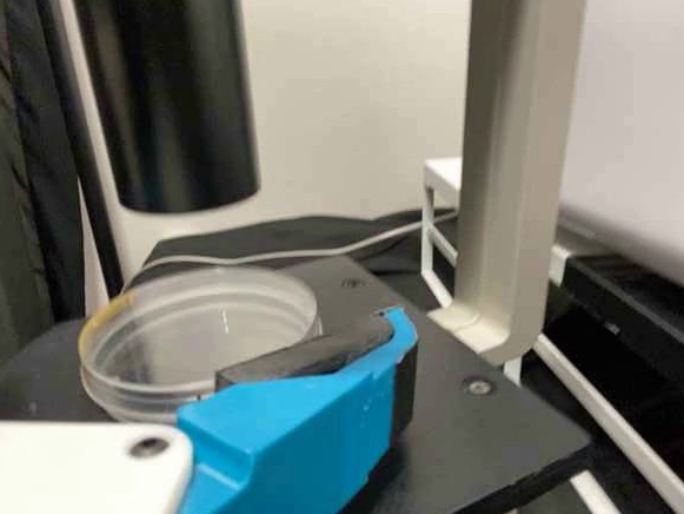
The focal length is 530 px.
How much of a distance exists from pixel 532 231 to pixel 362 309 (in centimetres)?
9.6

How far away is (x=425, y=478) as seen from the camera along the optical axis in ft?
0.563

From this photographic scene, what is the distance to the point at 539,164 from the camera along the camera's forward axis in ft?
0.727

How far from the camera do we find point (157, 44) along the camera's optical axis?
0.133 m

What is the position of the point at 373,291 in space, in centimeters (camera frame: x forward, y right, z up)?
(30.4, 1.8, -2.0)

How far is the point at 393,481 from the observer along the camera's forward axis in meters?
0.170

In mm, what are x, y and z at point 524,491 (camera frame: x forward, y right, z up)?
(170, 57, -74)

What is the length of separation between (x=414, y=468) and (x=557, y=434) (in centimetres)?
5.2

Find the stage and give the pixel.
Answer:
(485, 428)

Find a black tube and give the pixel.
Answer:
(168, 93)

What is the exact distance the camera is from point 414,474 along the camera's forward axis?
173mm

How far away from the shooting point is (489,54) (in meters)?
0.216

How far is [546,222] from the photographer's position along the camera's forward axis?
23.4 centimetres

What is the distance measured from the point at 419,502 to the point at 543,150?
0.143 metres

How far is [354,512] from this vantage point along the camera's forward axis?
0.525 feet
